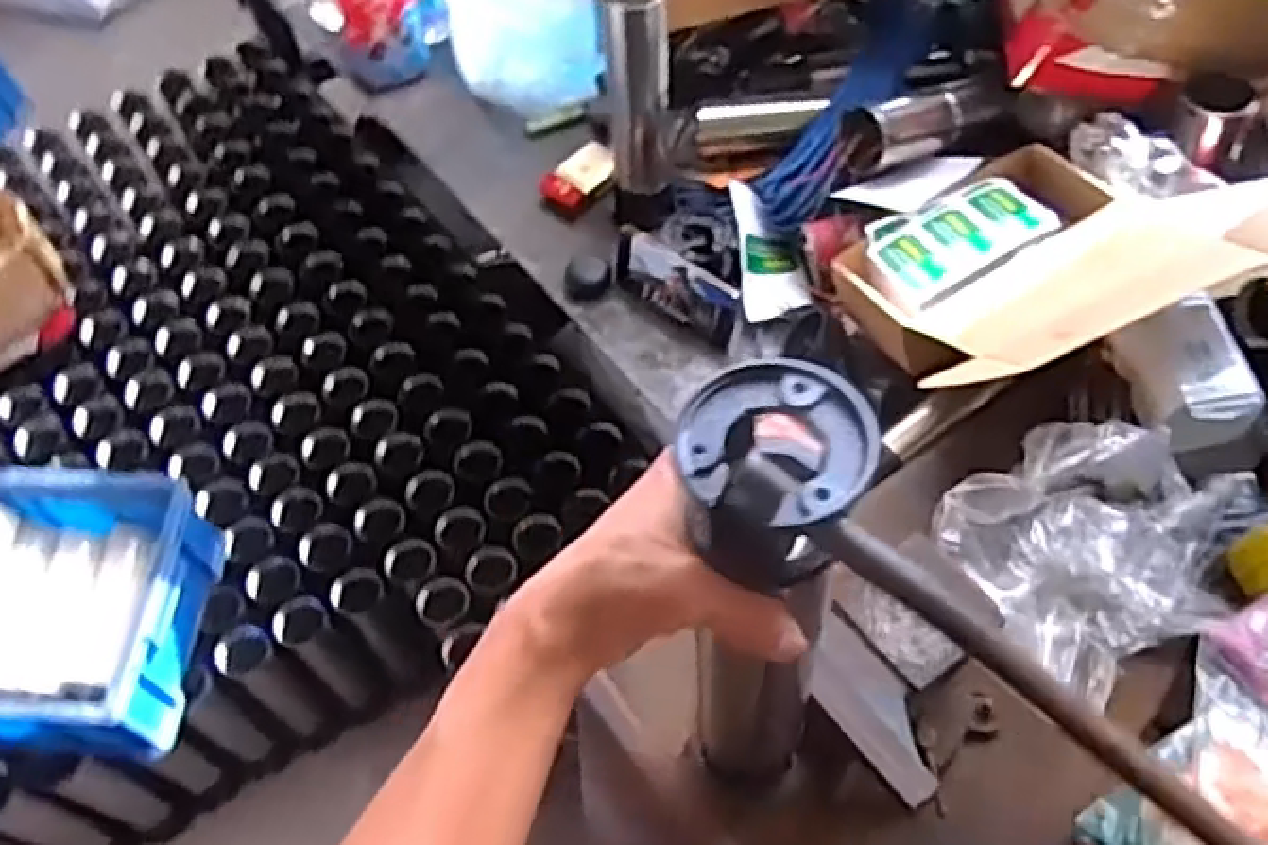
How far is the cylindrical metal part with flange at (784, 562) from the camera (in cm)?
51.6
